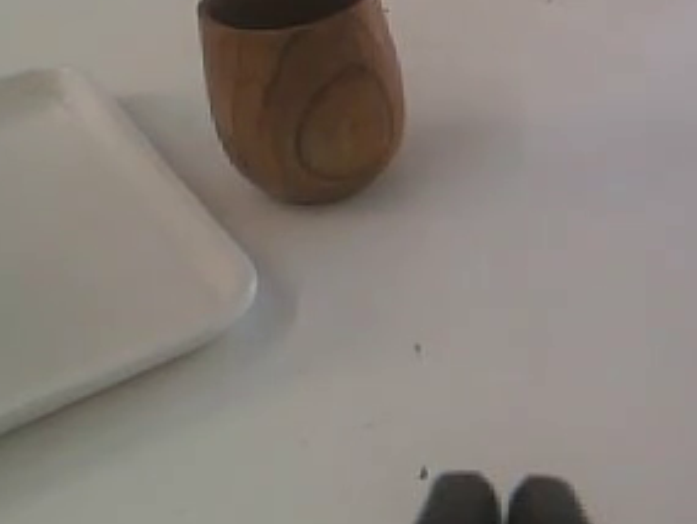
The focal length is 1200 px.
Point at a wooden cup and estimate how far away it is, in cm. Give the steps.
Position in the image: (297, 40)
Edges: (208, 96), (399, 68)
Size in the image = sqrt((399 - 208)**2 + (96 - 68)**2) = 193 px
Real size ~ 7.8 cm
Depth = focal length * real size / size in the image = 1200 * 7.8 / 193 = 48.5 cm
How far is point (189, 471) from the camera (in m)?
0.374
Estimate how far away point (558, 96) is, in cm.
55.6
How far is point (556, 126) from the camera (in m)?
0.533
